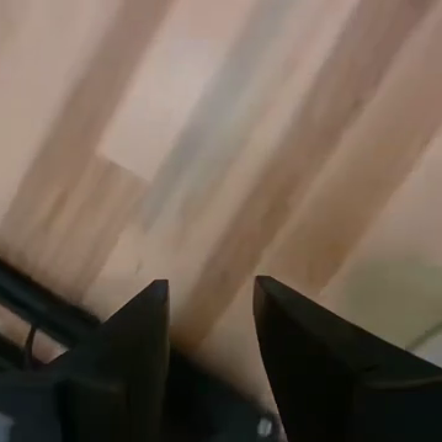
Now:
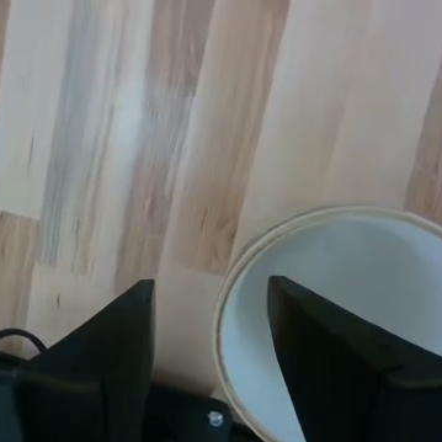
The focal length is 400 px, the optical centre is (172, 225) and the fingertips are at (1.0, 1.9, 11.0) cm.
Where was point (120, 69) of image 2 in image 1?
[292, 65]
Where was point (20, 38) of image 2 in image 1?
out of view
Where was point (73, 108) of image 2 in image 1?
[225, 89]
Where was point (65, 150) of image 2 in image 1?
[203, 125]
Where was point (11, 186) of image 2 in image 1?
[132, 140]
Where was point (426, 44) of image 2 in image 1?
out of view
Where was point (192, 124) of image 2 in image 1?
[340, 152]
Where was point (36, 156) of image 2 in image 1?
[171, 119]
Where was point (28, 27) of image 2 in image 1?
out of view
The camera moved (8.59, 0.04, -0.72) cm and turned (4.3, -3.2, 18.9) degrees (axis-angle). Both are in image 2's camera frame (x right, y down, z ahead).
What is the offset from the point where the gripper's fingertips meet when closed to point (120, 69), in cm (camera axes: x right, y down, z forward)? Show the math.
Match in image 1: (292, 65)
Lens distortion: small
Corrected for the turn = (292, 65) rotated by (-4.3, 3.2, -18.9) degrees = (259, 63)
Disparity in x = 259 − 120 = 139 px
Pixels from centre = 259 − 172 = 87 px
Depth = (focal length × move right − pixels from centre × move ahead) / disparity = (400 × 8.59 − 87 × (-0.72)) / 139 = (3436 − (-62.64)) / 139 = 3498.64 / 139 = 25.2 cm
Right of the camera = (x − centre x) × depth / focal length = (120 − 172) × 25.2 / 400 = -3.3 cm
Down from the camera = (y − centre y) × depth / focal length = (69 − 225) × 25.2 / 400 = -9.8 cm
Offset = (right, down, depth) − fingertips = (-3.3, -9.8, 25.2) − (1.0, 1.9, 11.0) = (-4.3, -11.7, 14.2) cm
Would the fingertips close on that exact spot? no
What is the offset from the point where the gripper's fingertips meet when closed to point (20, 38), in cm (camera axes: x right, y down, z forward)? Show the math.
Match in image 1: out of view, so can't triangulate
Estimated depth ≈ 26.1 cm
Right of the camera = (x − centre x) × depth / focal length = (20 − 172) × 26.1 / 400 = -9.9 cm
Down from the camera = (y − centre y) × depth / focal length = (38 − 225) × 26.1 / 400 = -12.2 cm
Offset = (right, down, depth) − fingertips = (-9.9, -12.2, 26.1) − (1.0, 1.9, 11.0) = (-10.9, -14.1, 15.1) cm
Would the fingertips close on that exact spot? no
